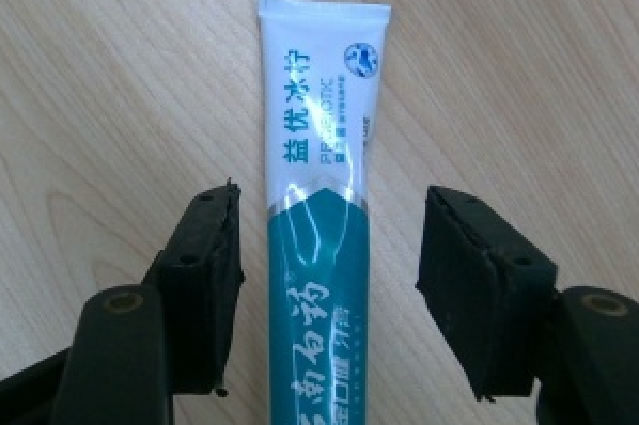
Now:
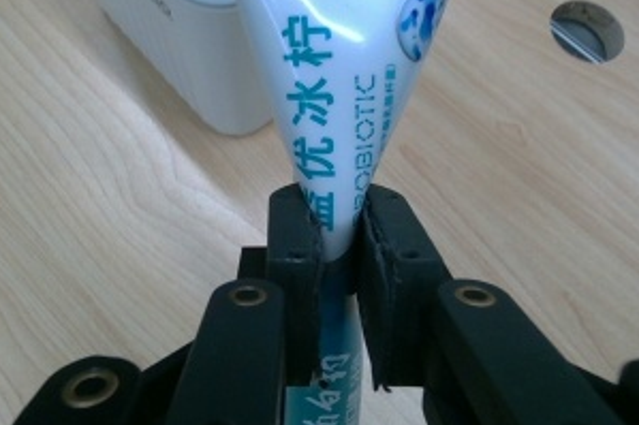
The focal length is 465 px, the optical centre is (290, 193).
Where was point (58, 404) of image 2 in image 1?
on the gripper
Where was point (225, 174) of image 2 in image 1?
out of view
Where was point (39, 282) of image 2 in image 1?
[31, 11]
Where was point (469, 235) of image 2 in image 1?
[637, 53]
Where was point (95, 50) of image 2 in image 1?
out of view
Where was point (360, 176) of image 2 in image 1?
moved
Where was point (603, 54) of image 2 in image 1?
out of view
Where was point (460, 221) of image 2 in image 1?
[631, 30]
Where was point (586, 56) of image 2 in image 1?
out of view
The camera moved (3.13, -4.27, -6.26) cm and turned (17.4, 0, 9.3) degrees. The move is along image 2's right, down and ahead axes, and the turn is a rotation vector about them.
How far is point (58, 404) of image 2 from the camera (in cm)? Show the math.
Match in image 1: it moves with the camera, so can't triangulate
Depth: about 5.5 cm
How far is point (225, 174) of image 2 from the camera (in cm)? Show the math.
Match in image 1: out of view, so can't triangulate
Depth: about 25.6 cm
